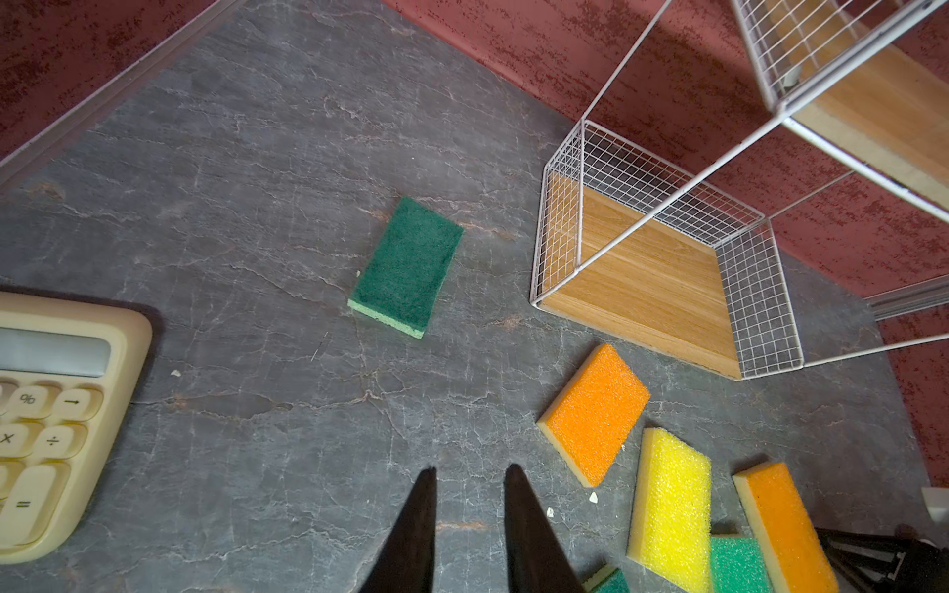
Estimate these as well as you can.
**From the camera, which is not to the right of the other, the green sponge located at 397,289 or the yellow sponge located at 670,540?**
the green sponge

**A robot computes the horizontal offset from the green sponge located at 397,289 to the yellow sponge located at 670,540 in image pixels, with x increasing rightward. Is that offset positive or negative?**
positive

